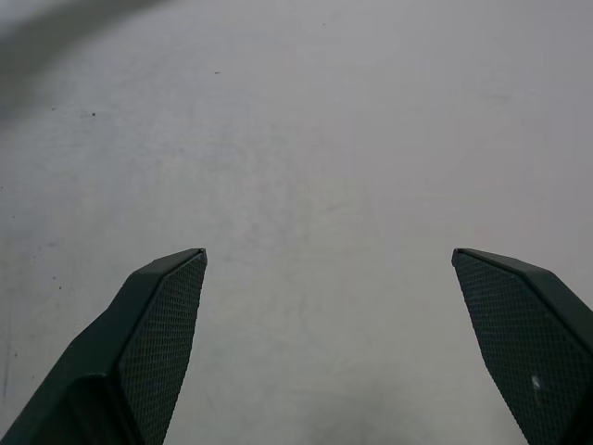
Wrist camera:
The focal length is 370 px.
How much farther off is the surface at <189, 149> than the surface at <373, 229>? Estimated 3.3 cm.
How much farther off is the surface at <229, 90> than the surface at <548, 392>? Estimated 17.8 cm.
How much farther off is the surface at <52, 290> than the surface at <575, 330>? Estimated 10.6 cm.
